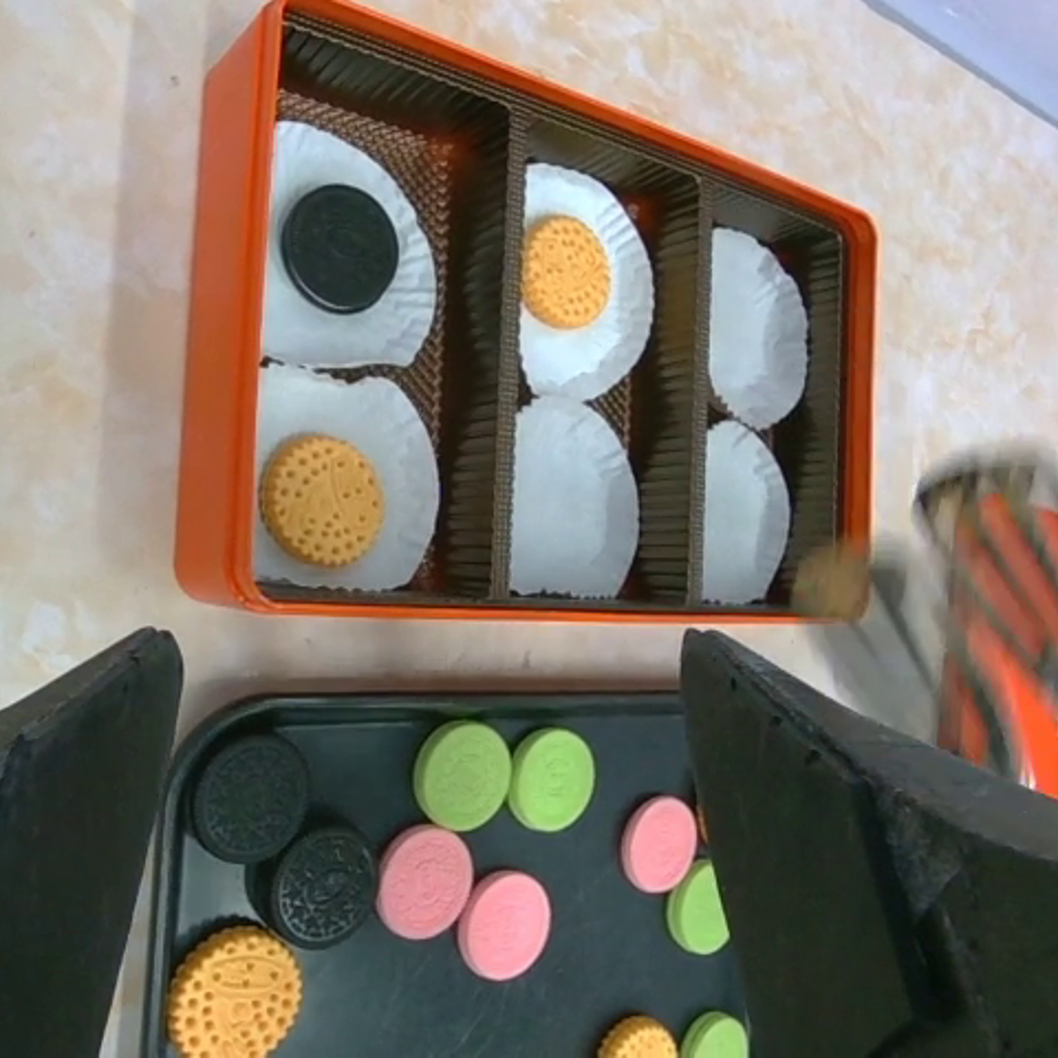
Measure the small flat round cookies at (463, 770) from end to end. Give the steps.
Physical size ≈ 4.5 cm
Opposite edges: (444, 828), (480, 721)
Size in pixels = √((480 - 444)² + (828 - 721)²) = 113 px
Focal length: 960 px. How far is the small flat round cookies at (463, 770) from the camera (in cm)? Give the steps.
Depth = focal length × physical size / size in pixels = 960 × 4.5 / 113 = 38.2 cm
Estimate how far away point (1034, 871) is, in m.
0.06
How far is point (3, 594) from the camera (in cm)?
30.5
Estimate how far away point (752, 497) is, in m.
0.48
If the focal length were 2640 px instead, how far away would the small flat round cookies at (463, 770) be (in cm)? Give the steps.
Depth = focal length × physical size / size in pixels = 2640 × 4.5 / 113 = 105.1 cm
